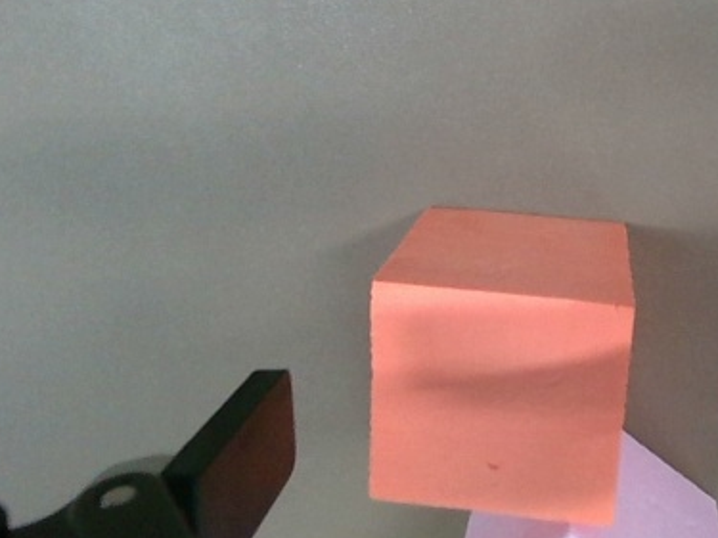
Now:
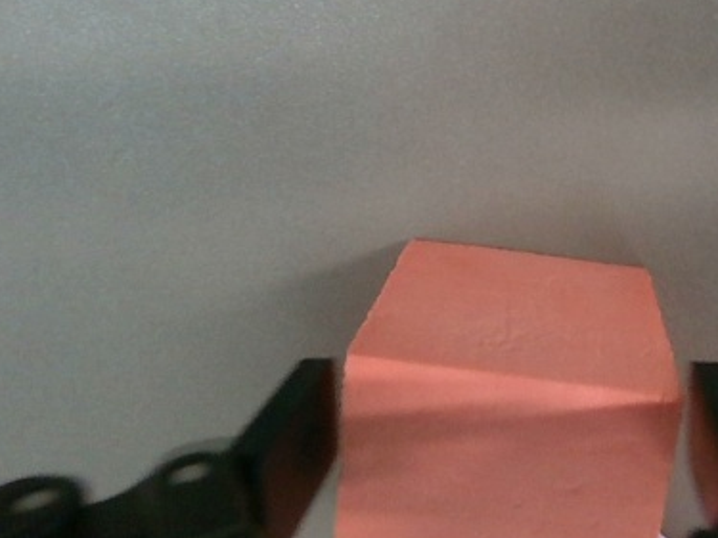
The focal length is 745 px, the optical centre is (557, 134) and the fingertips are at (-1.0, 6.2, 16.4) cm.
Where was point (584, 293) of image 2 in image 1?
[566, 241]
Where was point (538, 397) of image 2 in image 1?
[518, 313]
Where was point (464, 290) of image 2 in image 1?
[467, 241]
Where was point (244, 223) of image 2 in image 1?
[293, 200]
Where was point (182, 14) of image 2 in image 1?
[238, 34]
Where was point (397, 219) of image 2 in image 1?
[416, 191]
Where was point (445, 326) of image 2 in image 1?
[449, 265]
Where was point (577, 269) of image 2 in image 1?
[562, 224]
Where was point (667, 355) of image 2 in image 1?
[627, 283]
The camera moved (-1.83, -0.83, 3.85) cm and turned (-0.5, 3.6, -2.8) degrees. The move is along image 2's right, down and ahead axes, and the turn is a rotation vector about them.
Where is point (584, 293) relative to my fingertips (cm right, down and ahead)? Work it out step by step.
In image 1: (566, 241)
Lens distortion: small
Corrected for the turn = (566, 241) rotated by (0.5, -3.6, 2.8) degrees = (514, 234)
Shift in x = 514 - 584 = -70 px
Pixels from centre = 514 - 557 = -43 px
Depth = (focal length * move right - pixels from centre * move ahead) / shift = (745 * (-1.83) - (-43) * 3.85) / (-70) = (-1363.35 - (-165.55)) / (-70) = -1197.8 / (-70) = 17.1 cm
Right of the camera = (x - centre x) * depth / focal length = (584 - 557) * 17.1 / 745 = 0.6 cm
Down from the camera = (y - centre y) * depth / focal length = (293 - 134) * 17.1 / 745 = 3.6 cm
From the fingertips = (right, down, depth) - fingertips = (0.6, 3.6, 17.1) - (-1.0, 6.2, 16.4) = (1.6, -2.6, 0.7) cm
Between the fingers? no
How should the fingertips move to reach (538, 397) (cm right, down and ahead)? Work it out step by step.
In image 1: (518, 313)
Lens distortion: small
Corrected for the turn = (518, 313) rotated by (0.5, -3.6, 2.8) degrees = (462, 304)
Shift in y = 304 - 397 = -93 px
Pixels from centre = 304 - 134 = 170 px
Depth = (focal length * move down - pixels from centre * move ahead) / shift = (745 * (-0.83) - 170 * 3.85) / (-93) = (-618.35 - 654.5) / (-93) = -1272.85 / (-93) = 13.7 cm
Right of the camera = (x - centre x) * depth / focal length = (538 - 557) * 13.7 / 745 = -0.3 cm
Down from the camera = (y - centre y) * depth / focal length = (397 - 134) * 13.7 / 745 = 4.8 cm
From the fingertips = (right, down, depth) - fingertips = (-0.3, 4.8, 13.7) - (-1.0, 6.2, 16.4) = (0.7, -1.4, -2.7) cm
Between the fingers? maybe
